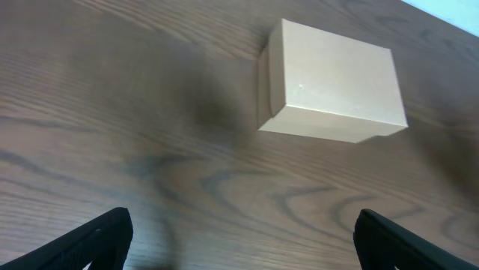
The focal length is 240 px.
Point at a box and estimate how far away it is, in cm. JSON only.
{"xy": [330, 94], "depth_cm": 31.8}
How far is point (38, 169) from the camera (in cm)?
28.4
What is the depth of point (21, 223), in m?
0.27
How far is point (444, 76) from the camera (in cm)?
58.3
